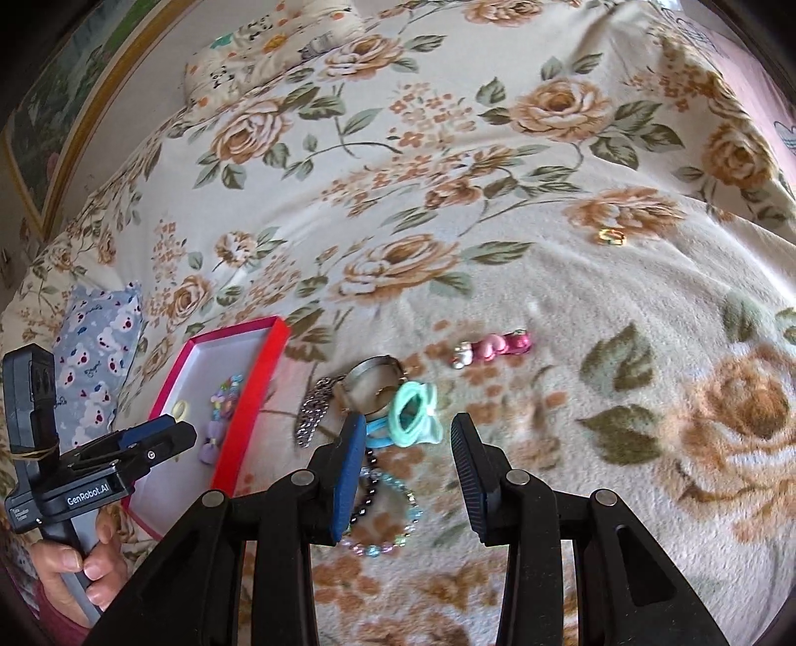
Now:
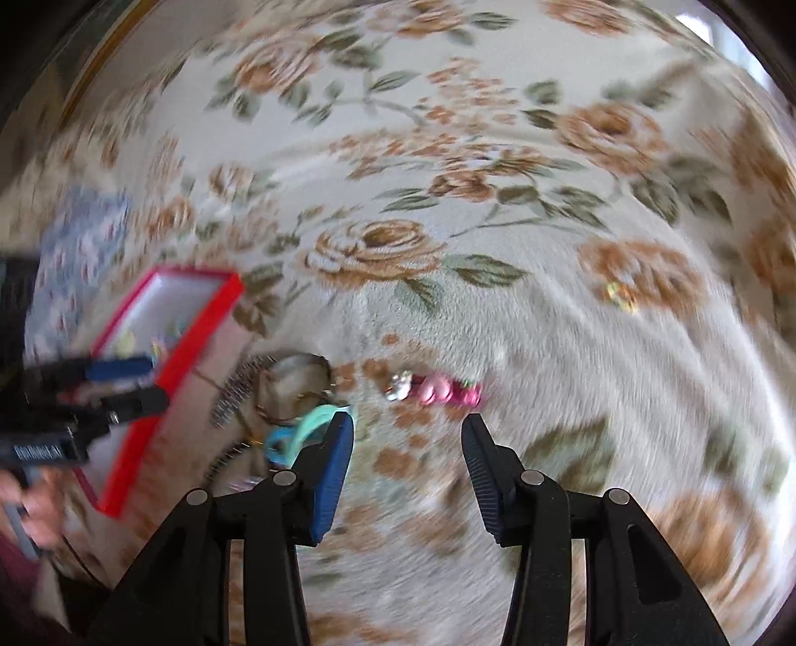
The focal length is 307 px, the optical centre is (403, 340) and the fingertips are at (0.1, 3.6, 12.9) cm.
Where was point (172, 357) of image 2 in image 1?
[236, 406]
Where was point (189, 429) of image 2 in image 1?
[275, 457]
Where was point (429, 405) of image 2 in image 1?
[492, 361]
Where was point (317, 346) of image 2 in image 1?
[379, 351]
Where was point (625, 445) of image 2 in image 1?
[656, 339]
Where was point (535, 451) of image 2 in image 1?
[588, 365]
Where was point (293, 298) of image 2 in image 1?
[340, 323]
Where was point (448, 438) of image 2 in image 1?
[518, 378]
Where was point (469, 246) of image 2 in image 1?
[477, 238]
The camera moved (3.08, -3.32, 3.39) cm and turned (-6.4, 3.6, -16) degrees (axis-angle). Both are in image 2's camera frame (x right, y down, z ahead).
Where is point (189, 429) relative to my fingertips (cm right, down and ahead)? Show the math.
Match in image 1: (275, 457)
Lens distortion: too large to triangulate
Depth by eye ~ 20.0 cm
Right of the camera ~ -17.7 cm
Down from the camera ~ 7.4 cm
From the fingertips = (right, down, depth) - fingertips = (-17.7, 7.4, 20.0) - (0.1, 3.6, 12.9) = (-17.8, 3.8, 7.1) cm
Between the fingers? no
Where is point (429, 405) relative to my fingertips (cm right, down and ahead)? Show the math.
Match in image 1: (492, 361)
Lens distortion: small
Without the rotation = (492, 361) rotated by (6.4, -3.6, 16) degrees = (467, 348)
Disparity in y = 348 - 405 = -57 px
Pixels from centre = 348 - 340 = 8 px
Depth = (focal length * move down - pixels from centre * move ahead) / disparity = (307 * (-3.32) - 8 * 3.39) / (-57) = (-1019.24 - 27.12) / (-57) = -1046.36 / (-57) = 18.4 cm
Right of the camera = (x - centre x) * depth / focal length = (429 - 403) * 18.4 / 307 = 1.6 cm
Down from the camera = (y - centre y) * depth / focal length = (405 - 340) * 18.4 / 307 = 3.9 cm
From the fingertips = (right, down, depth) - fingertips = (1.6, 3.9, 18.4) - (0.1, 3.6, 12.9) = (1.5, 0.3, 5.5) cm
Between the fingers? no
